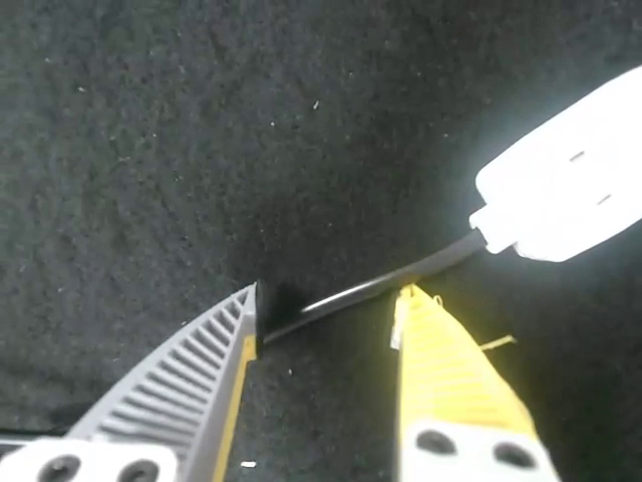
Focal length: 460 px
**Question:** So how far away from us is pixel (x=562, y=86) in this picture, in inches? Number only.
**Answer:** 4.8

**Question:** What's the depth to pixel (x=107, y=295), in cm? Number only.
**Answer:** 12.6

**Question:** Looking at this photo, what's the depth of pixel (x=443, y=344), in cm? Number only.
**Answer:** 10.0

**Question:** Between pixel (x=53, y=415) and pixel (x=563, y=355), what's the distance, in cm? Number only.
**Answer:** 14.0

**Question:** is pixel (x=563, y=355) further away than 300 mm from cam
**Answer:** No

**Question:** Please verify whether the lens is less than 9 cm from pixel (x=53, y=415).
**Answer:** No

